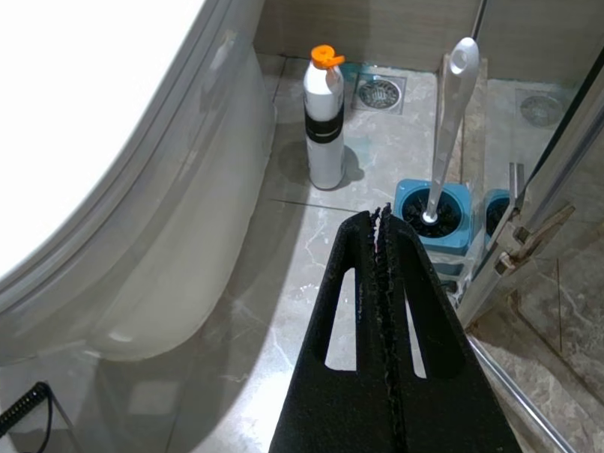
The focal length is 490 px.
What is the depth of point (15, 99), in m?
0.392
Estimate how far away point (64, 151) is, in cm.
36.2
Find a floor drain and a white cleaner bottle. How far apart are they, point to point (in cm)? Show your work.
Floor drain: at (379, 93), depth ~ 91.2 cm
White cleaner bottle: at (322, 76), depth ~ 61.7 cm
Offset across the image ~ 13.3 cm
Depth offset = 91.2 - 61.7 = 29.5 cm
Total distance = sqrt(offset across the image**2 + depth offset**2) = sqrt(13.3**2 + 29.5**2) = 32.4 cm
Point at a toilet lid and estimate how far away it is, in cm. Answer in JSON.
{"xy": [3, 74], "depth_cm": 40.8}
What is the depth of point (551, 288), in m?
0.701
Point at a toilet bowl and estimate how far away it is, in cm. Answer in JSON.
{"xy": [59, 111], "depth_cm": 38.1}
